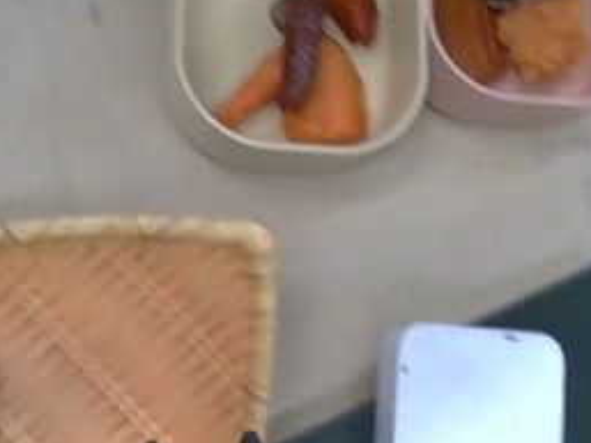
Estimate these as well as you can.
**Question:** Checking: how far is pixel 146,26 from pixel 456,5, in cm?
**Answer:** 13.5 centimeters.

**Question:** What's the depth of pixel 215,430 in this frame, in cm?
**Answer:** 36.9 centimeters.

**Question:** distance from pixel 553,74 to pixel 56,313, in cm?
**Answer:** 24.0 centimeters.

**Question:** Let me know the depth of pixel 456,5. (Unit: cm)
**Answer:** 44.6 centimeters.

**Question:** How far do you reckon pixel 74,274 is from pixel 215,430, in cm?
**Answer:** 7.9 centimeters.

**Question:** Between pixel 146,26 and pixel 74,274, what's closest to the camera?
**Answer:** Pixel 74,274.

